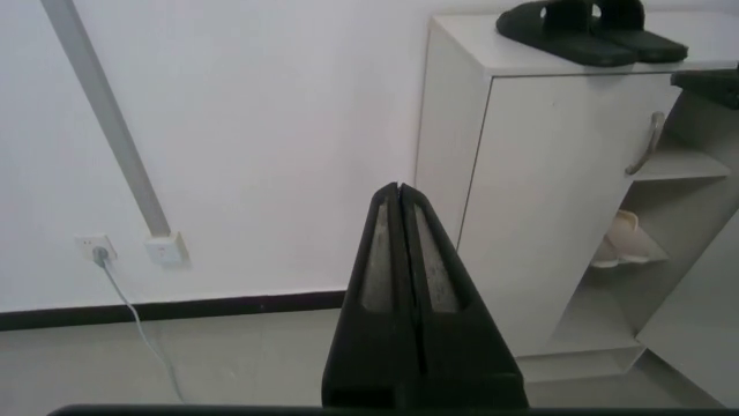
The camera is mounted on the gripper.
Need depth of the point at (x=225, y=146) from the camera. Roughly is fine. about 63 centimeters
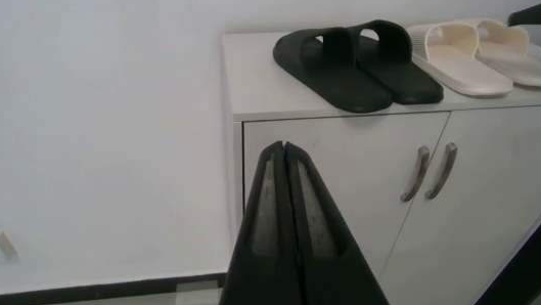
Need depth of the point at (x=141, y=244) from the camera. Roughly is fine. about 72 centimeters
